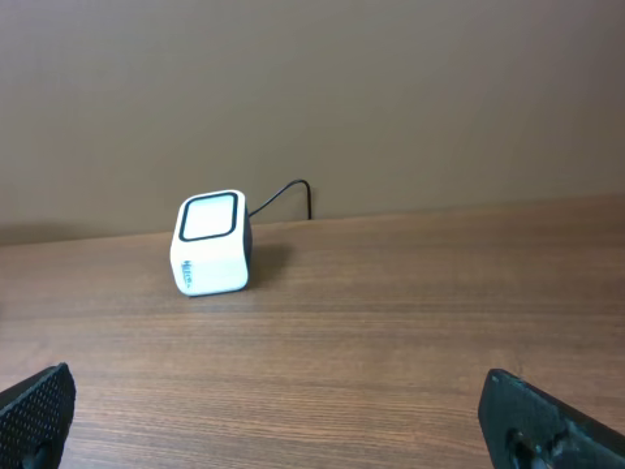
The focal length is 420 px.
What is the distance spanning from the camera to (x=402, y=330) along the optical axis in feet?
1.29

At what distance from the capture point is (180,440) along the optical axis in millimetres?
314

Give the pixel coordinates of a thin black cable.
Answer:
[309, 202]

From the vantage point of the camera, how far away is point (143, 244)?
2.171 feet

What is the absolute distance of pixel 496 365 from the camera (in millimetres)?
342

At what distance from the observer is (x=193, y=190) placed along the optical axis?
0.66 meters

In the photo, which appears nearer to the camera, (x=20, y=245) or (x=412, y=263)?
(x=412, y=263)

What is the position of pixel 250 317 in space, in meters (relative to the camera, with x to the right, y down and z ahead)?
(-0.066, 0.087, 0.444)

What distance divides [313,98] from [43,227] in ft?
1.82

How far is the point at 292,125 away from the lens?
58.6 centimetres

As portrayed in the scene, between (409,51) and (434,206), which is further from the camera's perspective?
(434,206)

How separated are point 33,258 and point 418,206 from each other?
641 mm

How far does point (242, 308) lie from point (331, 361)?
133 mm

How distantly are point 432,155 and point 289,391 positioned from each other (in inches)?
14.83

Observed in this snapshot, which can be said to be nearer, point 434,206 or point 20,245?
point 434,206

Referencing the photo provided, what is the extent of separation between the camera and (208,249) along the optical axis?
18.65 inches

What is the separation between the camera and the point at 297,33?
53.0cm

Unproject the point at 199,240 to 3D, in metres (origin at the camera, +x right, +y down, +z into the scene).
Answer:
(-0.132, 0.007, 0.486)
